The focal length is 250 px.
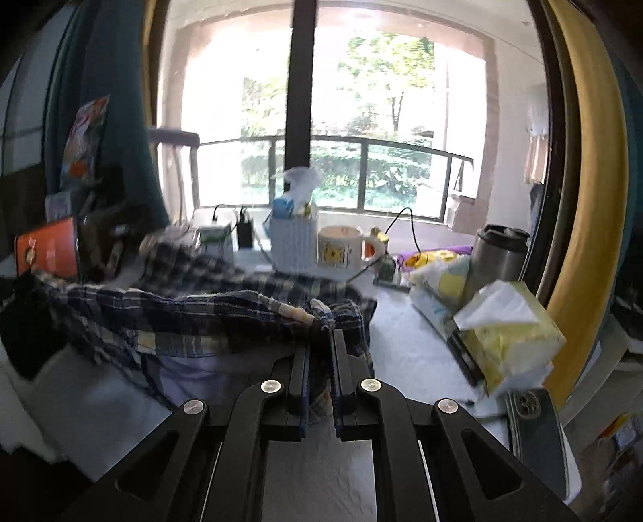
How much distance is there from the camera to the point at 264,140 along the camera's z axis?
6.041 ft

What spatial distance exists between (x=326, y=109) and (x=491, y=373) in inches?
83.29

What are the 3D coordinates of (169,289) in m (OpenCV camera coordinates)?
(-0.297, 0.029, 0.426)

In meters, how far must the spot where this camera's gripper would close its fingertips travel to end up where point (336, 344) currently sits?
0.033

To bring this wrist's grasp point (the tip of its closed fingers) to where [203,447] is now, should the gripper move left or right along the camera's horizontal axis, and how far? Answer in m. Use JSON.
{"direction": "left", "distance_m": 0.034}

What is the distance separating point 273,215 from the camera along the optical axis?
476 millimetres

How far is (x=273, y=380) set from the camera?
7.9 cm

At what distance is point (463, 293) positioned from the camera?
13.54 inches

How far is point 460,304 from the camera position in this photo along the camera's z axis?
0.351 m

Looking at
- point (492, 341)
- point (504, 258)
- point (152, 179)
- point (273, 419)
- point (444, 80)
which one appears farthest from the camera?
point (444, 80)

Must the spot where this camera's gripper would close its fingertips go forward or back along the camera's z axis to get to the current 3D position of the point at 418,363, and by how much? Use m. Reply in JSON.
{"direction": "forward", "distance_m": 0.162}

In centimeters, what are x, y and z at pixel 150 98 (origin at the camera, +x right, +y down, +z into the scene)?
(-43.5, -45.6, 40.0)

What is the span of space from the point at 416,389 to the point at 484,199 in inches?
83.01

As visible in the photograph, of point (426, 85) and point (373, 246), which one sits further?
point (426, 85)

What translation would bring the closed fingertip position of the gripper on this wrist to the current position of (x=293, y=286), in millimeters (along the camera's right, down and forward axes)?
(-43, -18, 278)

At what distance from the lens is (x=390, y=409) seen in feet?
0.207

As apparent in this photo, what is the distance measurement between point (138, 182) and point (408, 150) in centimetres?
199.5

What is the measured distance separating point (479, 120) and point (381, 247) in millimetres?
1993

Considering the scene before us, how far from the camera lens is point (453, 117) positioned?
1.691 metres

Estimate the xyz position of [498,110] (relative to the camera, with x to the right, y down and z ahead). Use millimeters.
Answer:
(1492, -1375, 1294)

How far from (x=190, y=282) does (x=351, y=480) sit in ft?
1.419

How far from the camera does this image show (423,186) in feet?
6.492

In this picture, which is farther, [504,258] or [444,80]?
[444,80]

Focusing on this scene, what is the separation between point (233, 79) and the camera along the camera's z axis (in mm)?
1563

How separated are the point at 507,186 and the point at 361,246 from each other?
1884 mm

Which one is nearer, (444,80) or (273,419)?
(273,419)

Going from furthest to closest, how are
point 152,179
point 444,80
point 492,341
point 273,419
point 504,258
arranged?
1. point 444,80
2. point 152,179
3. point 504,258
4. point 492,341
5. point 273,419
